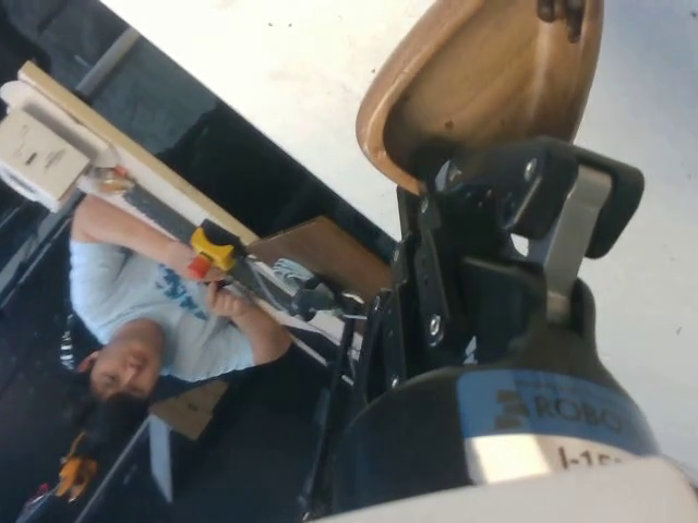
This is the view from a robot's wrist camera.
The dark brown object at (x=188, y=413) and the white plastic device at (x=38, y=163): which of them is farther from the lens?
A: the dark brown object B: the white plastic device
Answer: A: the dark brown object
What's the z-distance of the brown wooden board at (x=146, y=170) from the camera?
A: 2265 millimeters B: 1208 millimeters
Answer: B: 1208 millimeters
